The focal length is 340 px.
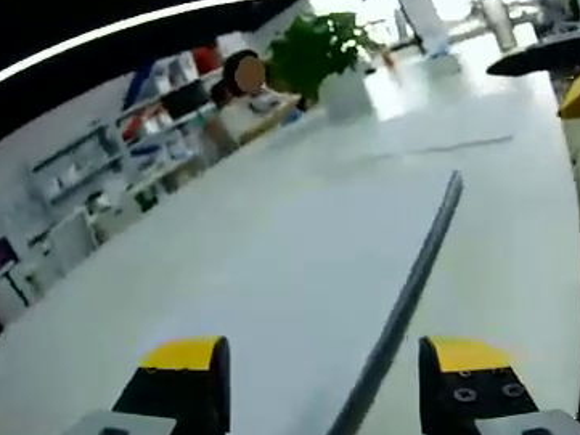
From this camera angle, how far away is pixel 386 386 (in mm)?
156

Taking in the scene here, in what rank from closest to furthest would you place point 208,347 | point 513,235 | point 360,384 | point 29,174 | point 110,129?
1. point 208,347
2. point 360,384
3. point 513,235
4. point 29,174
5. point 110,129

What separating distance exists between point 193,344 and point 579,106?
0.829 ft

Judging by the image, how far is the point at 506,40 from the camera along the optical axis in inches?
30.25

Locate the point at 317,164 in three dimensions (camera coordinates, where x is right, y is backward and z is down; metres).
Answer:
(0.049, -0.611, -0.096)

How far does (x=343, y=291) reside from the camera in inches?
8.68

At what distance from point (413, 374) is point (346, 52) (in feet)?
2.89

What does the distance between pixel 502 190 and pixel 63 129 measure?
5633mm

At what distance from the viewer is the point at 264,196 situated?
58.2 cm

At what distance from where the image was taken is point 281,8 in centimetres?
562.0

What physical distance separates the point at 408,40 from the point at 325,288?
233.5 centimetres

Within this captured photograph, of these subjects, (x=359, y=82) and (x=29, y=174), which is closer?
(x=359, y=82)

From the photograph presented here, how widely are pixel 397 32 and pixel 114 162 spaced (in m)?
4.57

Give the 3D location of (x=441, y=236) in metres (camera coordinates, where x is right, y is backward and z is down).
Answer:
(0.113, -0.239, 0.016)

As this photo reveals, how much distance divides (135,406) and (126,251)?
78.2 centimetres

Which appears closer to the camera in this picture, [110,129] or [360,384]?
[360,384]

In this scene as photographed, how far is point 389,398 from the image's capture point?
148 millimetres

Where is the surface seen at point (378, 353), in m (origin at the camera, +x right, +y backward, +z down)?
(0.045, -0.163, 0.072)

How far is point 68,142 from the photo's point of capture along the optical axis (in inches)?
171.14

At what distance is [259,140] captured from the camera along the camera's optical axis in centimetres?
140.4

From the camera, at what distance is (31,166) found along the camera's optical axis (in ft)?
12.83

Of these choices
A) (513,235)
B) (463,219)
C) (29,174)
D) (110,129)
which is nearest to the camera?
(513,235)

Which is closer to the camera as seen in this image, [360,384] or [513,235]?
[360,384]
